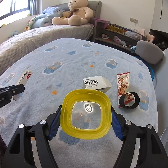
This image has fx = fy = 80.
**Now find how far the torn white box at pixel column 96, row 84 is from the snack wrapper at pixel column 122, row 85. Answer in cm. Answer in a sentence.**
The distance from the snack wrapper at pixel column 122, row 85 to the torn white box at pixel column 96, row 84 is 12.7 centimeters.

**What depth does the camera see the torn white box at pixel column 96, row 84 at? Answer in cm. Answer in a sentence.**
Measured from the camera, the torn white box at pixel column 96, row 84 is 13.5 centimeters away.

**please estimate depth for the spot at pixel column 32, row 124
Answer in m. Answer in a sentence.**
The spot at pixel column 32, row 124 lies at roughly 0.138 meters from the camera.

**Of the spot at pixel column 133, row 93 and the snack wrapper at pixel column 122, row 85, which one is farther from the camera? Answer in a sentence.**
Comparing the snack wrapper at pixel column 122, row 85 with the spot at pixel column 133, row 93, the object at greater depth is the snack wrapper at pixel column 122, row 85.

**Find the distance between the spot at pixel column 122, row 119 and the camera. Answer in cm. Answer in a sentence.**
The range from the camera to the spot at pixel column 122, row 119 is 7.8 centimeters.

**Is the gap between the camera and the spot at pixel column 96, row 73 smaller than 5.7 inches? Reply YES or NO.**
NO

